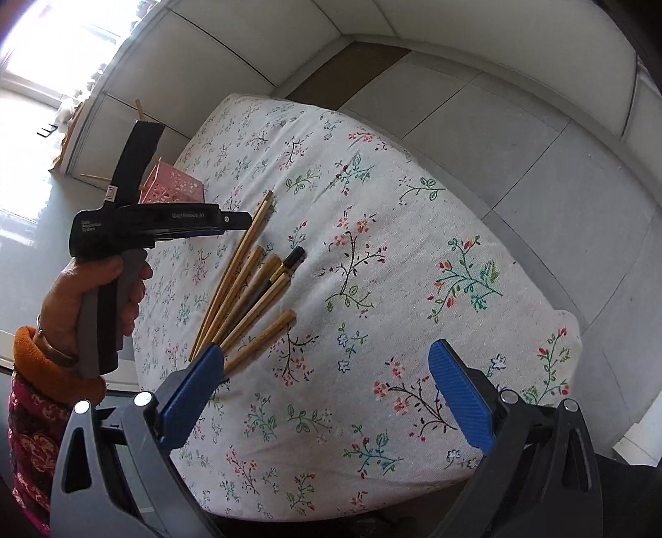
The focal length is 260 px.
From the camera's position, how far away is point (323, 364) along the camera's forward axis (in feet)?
0.584

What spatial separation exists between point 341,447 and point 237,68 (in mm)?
1162

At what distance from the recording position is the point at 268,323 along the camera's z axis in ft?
0.723

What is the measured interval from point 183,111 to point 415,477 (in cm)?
119.0

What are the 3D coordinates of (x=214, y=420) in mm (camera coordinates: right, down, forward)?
(-128, 168, 237)

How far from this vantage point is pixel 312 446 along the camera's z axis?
0.163 meters

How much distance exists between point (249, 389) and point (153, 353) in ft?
0.990

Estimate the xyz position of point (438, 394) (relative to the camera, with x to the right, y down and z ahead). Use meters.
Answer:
(0.065, 0.070, 0.126)

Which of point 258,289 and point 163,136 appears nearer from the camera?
point 258,289

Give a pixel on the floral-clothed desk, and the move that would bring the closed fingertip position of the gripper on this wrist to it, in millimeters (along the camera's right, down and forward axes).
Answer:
(372, 215), offset (33, -79, 53)

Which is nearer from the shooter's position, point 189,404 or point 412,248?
point 189,404

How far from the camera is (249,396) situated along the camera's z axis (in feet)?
0.702

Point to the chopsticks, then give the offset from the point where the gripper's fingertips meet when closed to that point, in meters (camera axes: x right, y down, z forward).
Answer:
(244, 298), offset (-0.082, -0.012, 0.115)

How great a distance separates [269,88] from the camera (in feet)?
2.824

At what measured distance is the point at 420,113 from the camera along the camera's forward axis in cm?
54.6

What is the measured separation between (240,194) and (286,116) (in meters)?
0.131

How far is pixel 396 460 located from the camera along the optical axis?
0.413ft

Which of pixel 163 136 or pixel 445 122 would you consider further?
pixel 163 136

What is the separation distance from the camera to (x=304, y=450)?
0.545ft
